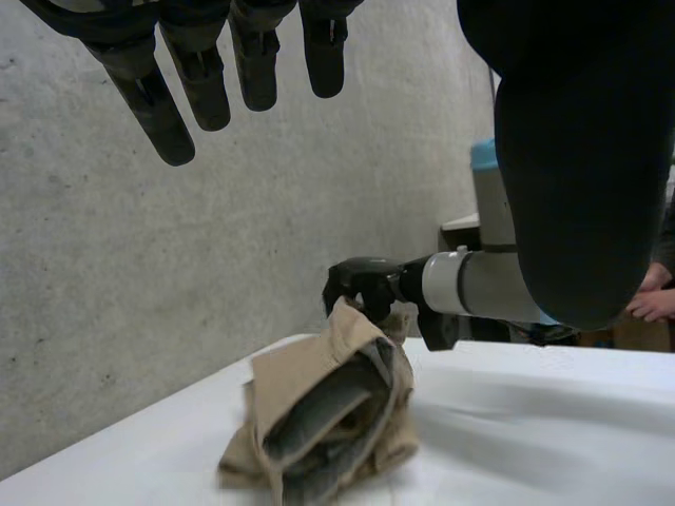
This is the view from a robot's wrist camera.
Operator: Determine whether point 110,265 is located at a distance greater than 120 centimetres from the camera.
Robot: Nope
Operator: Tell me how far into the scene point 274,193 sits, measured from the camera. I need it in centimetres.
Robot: Looks like 101.0 centimetres.
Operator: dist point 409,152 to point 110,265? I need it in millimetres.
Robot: That's roughly 1208 millimetres.
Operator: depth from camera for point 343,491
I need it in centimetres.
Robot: Point 343,491 sits about 41.1 centimetres away.
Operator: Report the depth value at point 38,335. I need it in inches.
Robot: Approximately 23.7 inches.
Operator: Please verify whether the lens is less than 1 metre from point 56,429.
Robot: Yep
